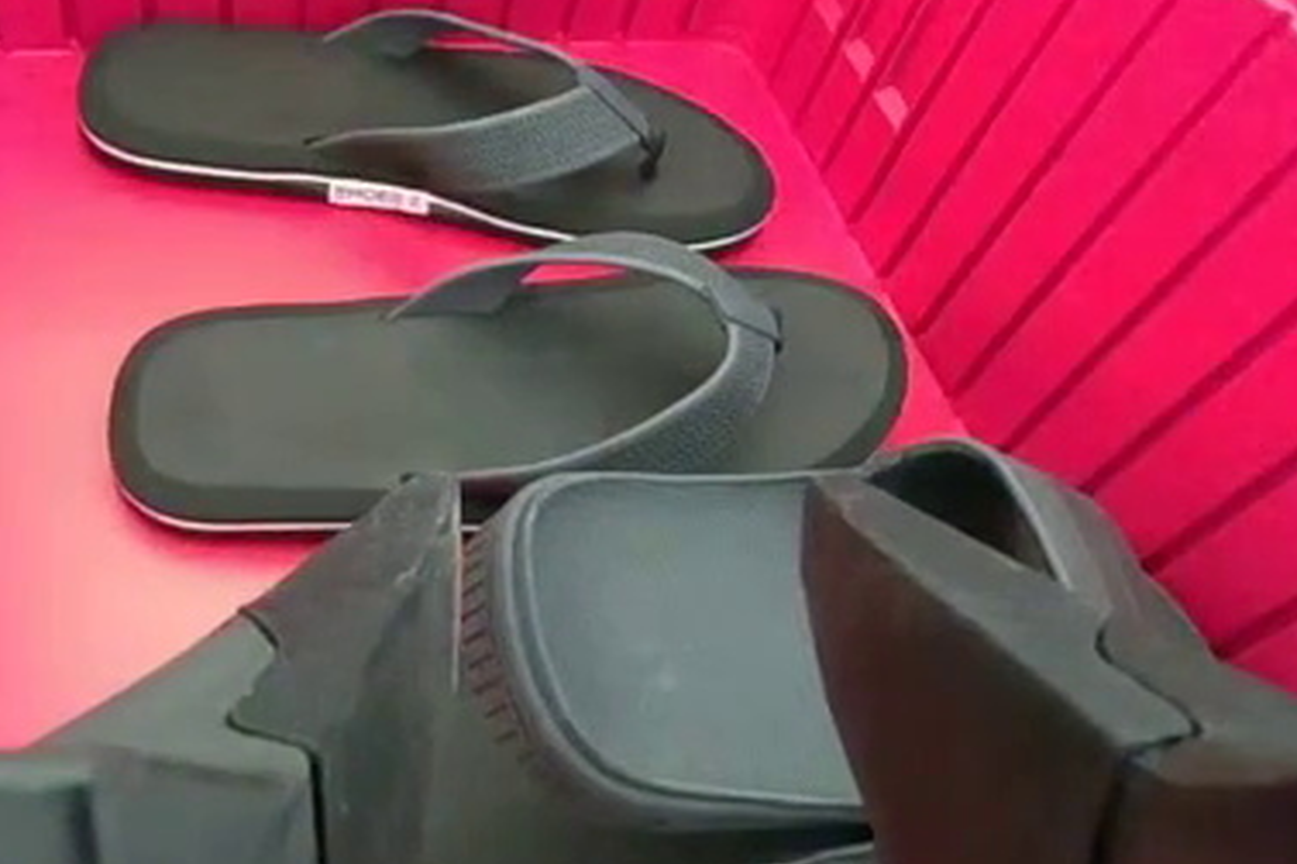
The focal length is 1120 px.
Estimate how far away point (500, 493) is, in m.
0.36
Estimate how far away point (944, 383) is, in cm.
45.1
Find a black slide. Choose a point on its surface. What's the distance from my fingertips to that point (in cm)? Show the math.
Where the fingertips would meet: pixel (629, 517), depth ≈ 10.9 cm
Black slide: pixel (510, 142), depth ≈ 42.0 cm
Forward = object depth - fingertip depth = 42.0 - 10.9 = 31.1 cm
Right of the fingertips ≈ -1.4 cm
Down from the fingertips ≈ -8.8 cm
Straight-line distance = √(forward² + right² + down²) = √(31.1² + (-1.4)² + (-8.8)²) = 32.4 cm
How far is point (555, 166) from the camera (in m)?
0.43
